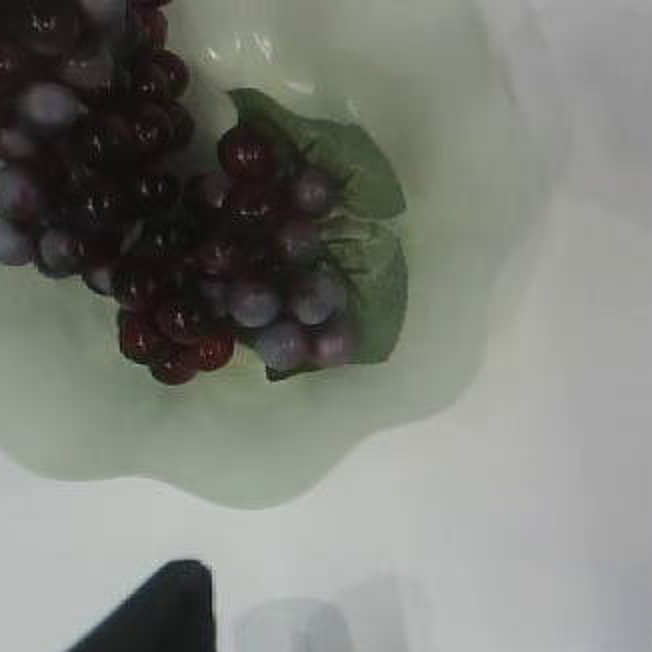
| the plate @ (329, 15) offset from the jaw tips along pointing direction | 0.29m |
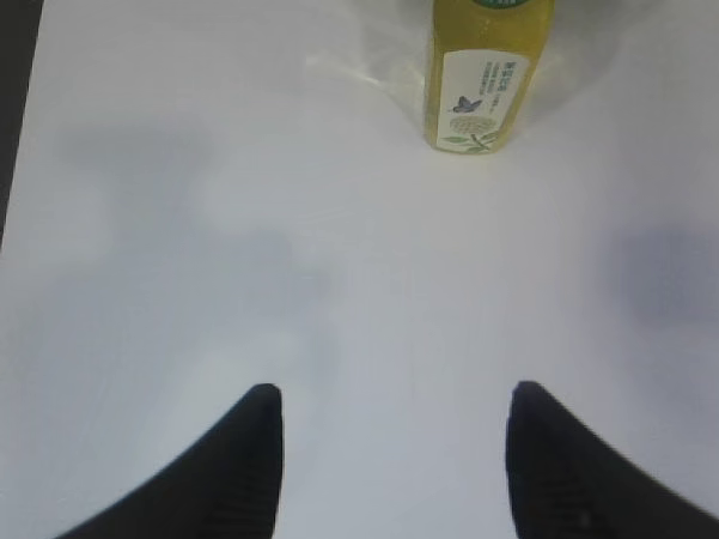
| the bottle @ (487, 42) offset from the jaw tips along pointing direction | 0.21m |
